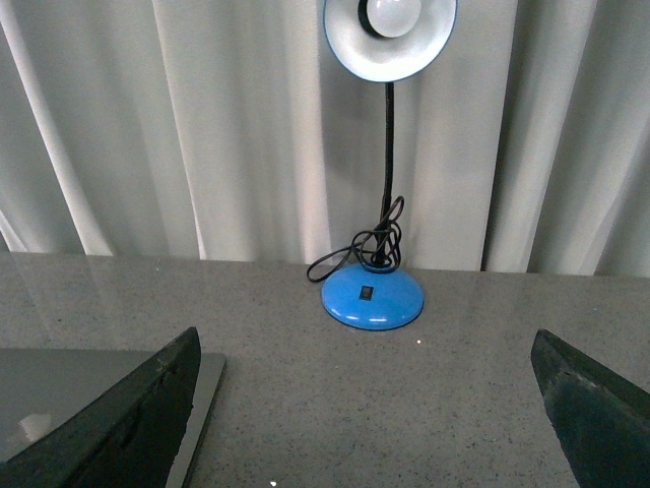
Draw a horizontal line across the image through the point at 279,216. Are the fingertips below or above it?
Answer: below
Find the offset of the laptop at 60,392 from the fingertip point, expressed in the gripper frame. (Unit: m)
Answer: left by 0.279, down by 0.262, forward by 0.203
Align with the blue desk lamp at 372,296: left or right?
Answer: right
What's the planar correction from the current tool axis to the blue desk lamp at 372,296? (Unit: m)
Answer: right by 0.051, down by 0.245
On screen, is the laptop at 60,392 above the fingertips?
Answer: no
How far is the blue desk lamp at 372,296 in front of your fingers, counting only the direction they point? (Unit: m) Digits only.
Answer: 0.346
